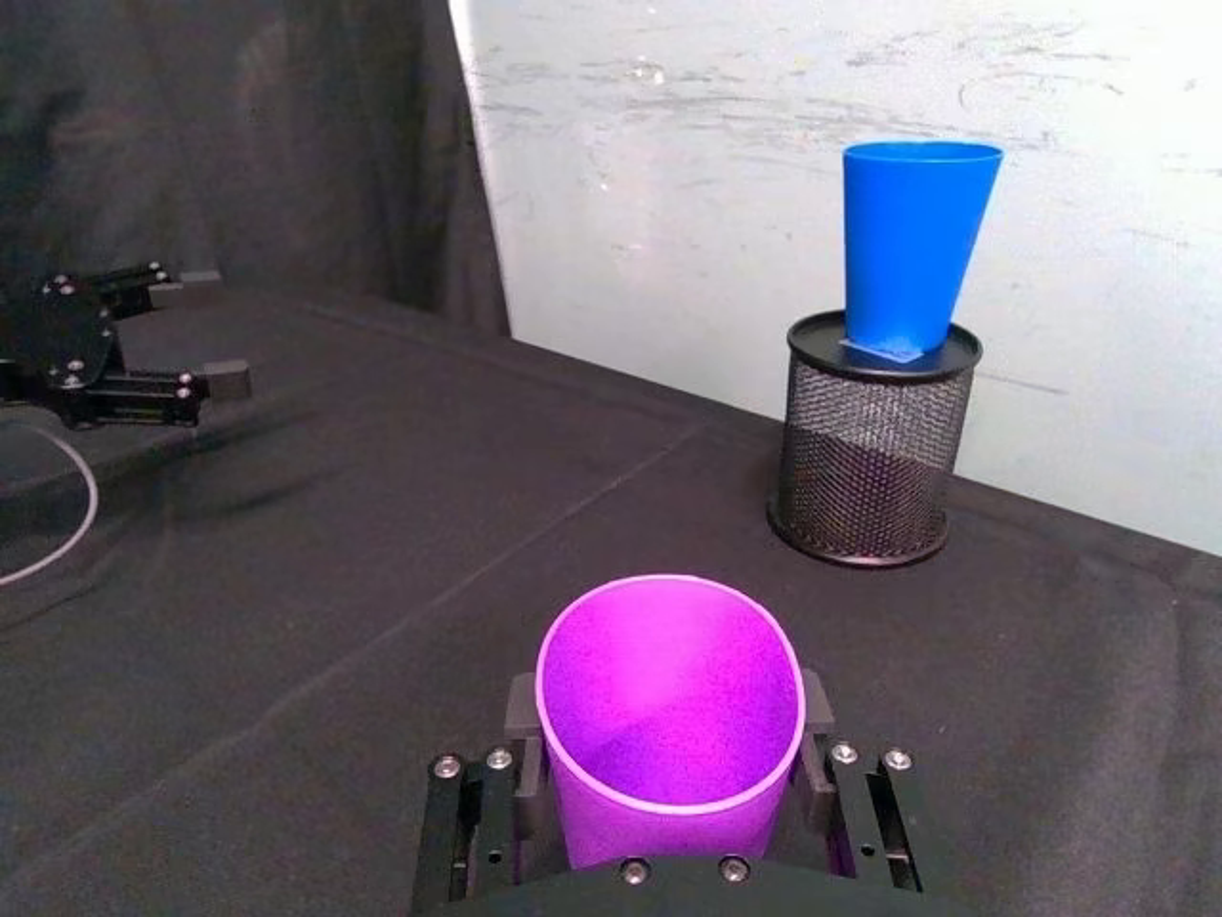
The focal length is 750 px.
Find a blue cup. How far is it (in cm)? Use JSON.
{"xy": [913, 191], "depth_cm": 29.2}
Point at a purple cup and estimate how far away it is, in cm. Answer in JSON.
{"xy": [669, 682], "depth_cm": 16.9}
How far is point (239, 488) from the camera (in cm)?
44.0
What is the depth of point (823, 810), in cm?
13.9
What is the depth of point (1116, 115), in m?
0.516
